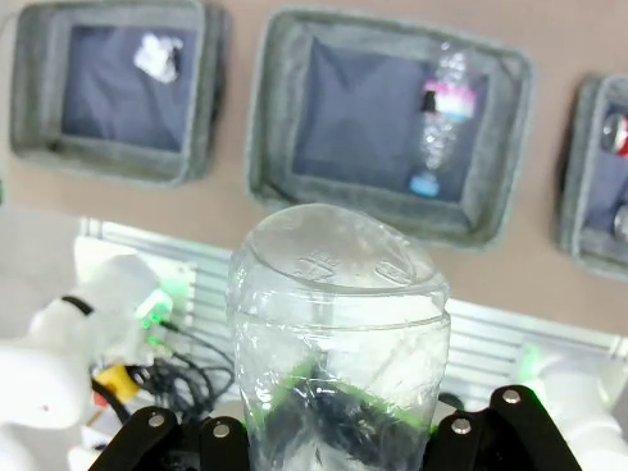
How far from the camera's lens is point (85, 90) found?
0.581 metres

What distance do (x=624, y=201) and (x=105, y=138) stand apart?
0.690 metres

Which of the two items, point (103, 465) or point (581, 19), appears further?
point (581, 19)

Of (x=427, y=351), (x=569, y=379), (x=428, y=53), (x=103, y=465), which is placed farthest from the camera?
(x=569, y=379)

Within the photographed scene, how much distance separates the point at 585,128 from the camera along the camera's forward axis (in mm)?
445

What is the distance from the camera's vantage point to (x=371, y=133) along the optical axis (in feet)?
1.761

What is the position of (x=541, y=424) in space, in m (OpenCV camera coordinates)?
(0.060, 0.049, 0.106)

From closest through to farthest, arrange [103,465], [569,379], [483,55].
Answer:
[103,465]
[483,55]
[569,379]

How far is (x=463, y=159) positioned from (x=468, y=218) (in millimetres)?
70

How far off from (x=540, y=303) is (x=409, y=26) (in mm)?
382

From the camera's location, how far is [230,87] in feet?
1.818

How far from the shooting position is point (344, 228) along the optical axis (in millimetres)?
149

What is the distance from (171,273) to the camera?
796 mm

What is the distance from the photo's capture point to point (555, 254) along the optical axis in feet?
1.769

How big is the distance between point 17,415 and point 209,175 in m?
0.394

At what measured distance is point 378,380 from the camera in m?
0.119

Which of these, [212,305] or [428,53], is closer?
[428,53]

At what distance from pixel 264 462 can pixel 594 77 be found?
557 mm

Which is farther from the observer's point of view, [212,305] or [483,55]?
[212,305]

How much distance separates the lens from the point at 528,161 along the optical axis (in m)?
0.516

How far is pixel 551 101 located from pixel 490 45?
0.130 meters

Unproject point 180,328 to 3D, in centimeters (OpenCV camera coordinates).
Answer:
(-24.2, 16.7, 81.2)

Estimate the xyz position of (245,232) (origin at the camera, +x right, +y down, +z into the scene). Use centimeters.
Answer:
(-8.9, -0.4, 60.5)
